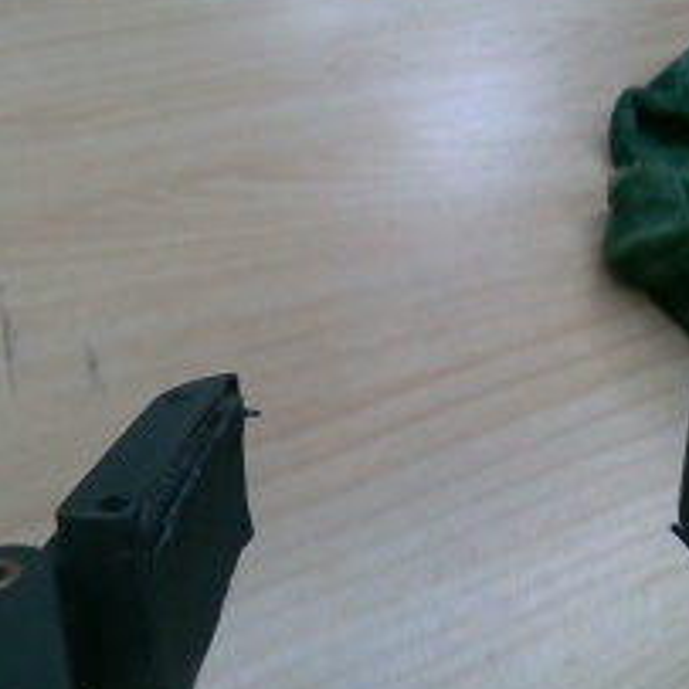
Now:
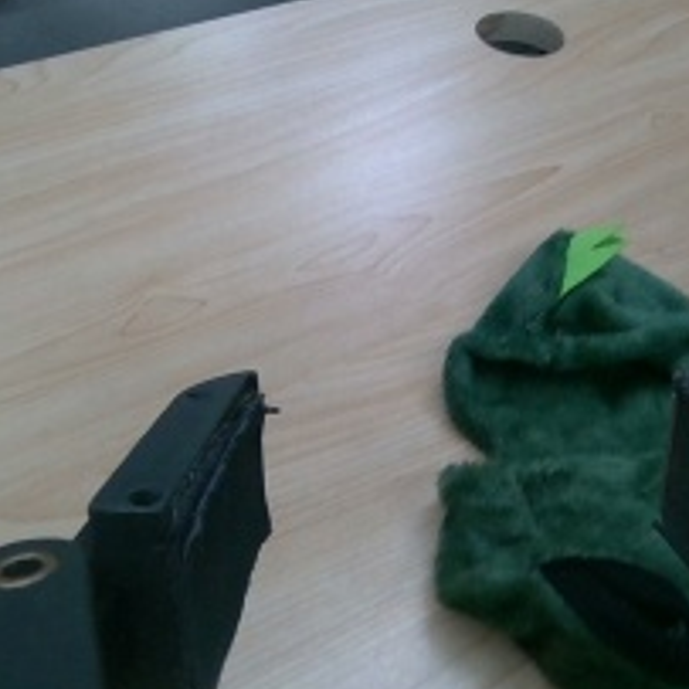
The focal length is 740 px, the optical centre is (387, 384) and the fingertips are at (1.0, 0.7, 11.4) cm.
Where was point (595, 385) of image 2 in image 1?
out of view
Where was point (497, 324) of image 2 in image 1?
[662, 86]
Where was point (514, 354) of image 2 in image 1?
[676, 108]
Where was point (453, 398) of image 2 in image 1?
[617, 141]
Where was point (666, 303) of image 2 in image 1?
out of view
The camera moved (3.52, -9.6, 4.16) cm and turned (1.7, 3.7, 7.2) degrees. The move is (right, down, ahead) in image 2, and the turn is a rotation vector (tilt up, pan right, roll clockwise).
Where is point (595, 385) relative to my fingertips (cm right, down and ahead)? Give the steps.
Match in image 1: out of view, so can't triangulate
Estimated depth ≈ 24.7 cm
Right of the camera = (x - centre x) · depth / focal length = (595 - 387) · 24.7 / 740 = 6.9 cm
Down from the camera = (y - centre y) · depth / focal length = (385 - 384) · 24.7 / 740 = 0.0 cm
Offset = (right, down, depth) - fingertips = (6.9, 0.0, 24.7) - (1.0, 0.7, 11.4) = (5.9, -0.7, 13.3) cm
If I closed now, would that point be between the fingertips? no
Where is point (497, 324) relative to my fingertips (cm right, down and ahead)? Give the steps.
Match in image 1: (662, 86)
Lens distortion: small
Corrected for the turn = (662, 86) rotated by (-1.7, -3.7, -7.2) degrees = (570, 89)
Shift in y = 89 - 324 = -235 px
Pixels from centre = 89 - 384 = -295 px
Depth = (focal length · move down - pixels from centre · move ahead) / shift = (740 · (-9.6) - (-295) · 4.16) / (-235) = (-7104 - (-1227.2)) / (-235) = -5876.8 / (-235) = 25.0 cm
Right of the camera = (x - centre x) · depth / focal length = (497 - 387) · 25.0 / 740 = 3.7 cm
Down from the camera = (y - centre y) · depth / focal length = (324 - 384) · 25.0 / 740 = -2.0 cm
Offset = (right, down, depth) - fingertips = (3.7, -2.0, 25.0) - (1.0, 0.7, 11.4) = (2.7, -2.7, 13.6) cm
If I closed now, would that point be between the fingertips? no
